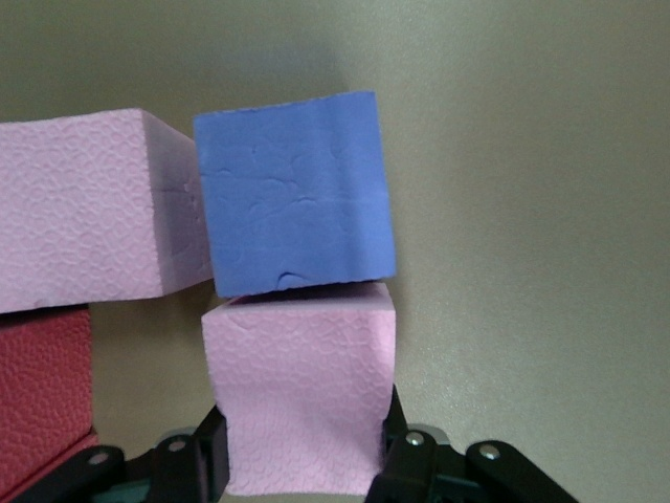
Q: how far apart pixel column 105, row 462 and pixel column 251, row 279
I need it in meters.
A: Estimated: 0.062 meters.
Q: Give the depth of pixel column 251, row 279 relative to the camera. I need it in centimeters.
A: 12.9 centimeters.
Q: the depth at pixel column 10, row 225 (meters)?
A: 0.125 meters.
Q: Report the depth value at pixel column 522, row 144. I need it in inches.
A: That's 7.2 inches.
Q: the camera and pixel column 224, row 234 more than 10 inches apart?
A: Nope.
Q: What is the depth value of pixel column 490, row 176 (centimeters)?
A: 18.4 centimeters from the camera.
